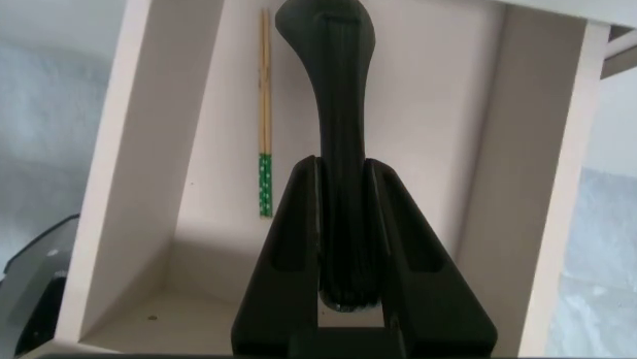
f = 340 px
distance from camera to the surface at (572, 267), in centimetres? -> 79 centimetres
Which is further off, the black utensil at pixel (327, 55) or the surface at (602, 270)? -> The surface at (602, 270)
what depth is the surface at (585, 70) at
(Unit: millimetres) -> 272 millimetres
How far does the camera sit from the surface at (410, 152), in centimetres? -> 41 centimetres
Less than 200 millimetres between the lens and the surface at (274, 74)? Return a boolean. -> False
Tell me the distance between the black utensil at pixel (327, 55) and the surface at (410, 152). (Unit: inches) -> 12 inches
